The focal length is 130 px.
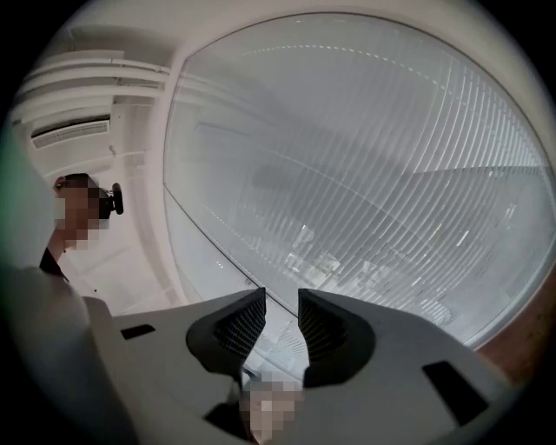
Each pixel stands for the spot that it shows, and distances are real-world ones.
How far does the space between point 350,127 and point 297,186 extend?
0.589 ft

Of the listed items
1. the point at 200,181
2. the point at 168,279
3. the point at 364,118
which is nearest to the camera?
the point at 364,118

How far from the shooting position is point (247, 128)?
33.4 cm

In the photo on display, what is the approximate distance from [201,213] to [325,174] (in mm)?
582

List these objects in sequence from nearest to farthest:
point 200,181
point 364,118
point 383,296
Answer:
1. point 364,118
2. point 383,296
3. point 200,181

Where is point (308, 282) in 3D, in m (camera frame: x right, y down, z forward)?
(0.091, 0.189, 0.391)

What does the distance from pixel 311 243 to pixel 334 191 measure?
0.493 ft

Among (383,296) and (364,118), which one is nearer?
(364,118)

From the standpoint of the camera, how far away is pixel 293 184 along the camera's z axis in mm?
324

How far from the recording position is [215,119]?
0.379 m

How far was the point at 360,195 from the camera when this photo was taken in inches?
10.01

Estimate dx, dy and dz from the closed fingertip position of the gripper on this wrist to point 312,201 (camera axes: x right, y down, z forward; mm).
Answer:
(85, -105, 207)

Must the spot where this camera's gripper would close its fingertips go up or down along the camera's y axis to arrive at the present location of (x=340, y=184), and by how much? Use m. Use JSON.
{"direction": "up", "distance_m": 0.136}

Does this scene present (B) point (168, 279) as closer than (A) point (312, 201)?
No

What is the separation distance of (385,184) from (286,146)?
24.2 cm

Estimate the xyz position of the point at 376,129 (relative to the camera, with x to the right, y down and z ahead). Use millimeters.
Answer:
(192, -185, 194)

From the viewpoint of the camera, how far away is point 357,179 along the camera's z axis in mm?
247

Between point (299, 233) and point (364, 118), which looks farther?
point (299, 233)

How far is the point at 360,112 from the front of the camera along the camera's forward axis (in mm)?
196

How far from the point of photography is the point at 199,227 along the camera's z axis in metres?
0.644

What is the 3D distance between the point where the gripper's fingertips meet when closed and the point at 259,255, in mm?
373

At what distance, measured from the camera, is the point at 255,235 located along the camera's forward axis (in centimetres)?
44.4

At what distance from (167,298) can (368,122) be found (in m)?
3.453

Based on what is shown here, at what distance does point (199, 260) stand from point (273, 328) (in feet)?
2.035

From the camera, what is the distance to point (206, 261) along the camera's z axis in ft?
2.354

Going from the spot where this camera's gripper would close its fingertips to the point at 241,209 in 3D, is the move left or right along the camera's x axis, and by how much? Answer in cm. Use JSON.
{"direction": "left", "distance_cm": 12.8}

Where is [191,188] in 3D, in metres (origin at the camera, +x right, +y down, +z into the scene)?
(-0.451, -0.175, 0.584)
